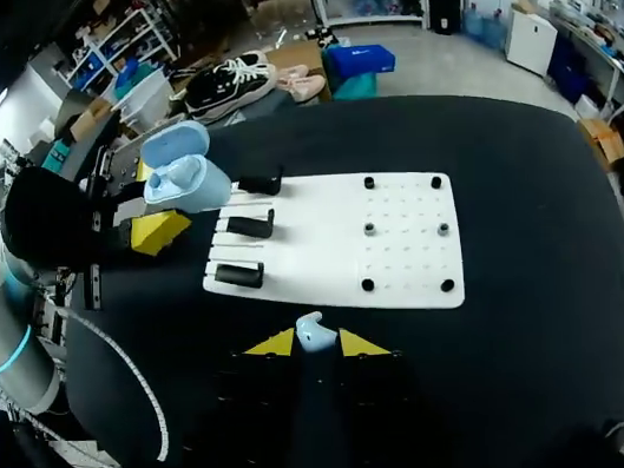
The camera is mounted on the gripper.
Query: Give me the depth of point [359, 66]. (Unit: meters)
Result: 1.060 meters
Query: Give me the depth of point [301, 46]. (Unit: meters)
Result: 1.026 meters
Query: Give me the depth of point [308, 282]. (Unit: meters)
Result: 0.258 meters
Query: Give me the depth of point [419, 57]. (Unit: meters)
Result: 1.642 meters
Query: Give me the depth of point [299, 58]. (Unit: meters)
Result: 0.955 meters
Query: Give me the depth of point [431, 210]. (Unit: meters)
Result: 0.254 meters
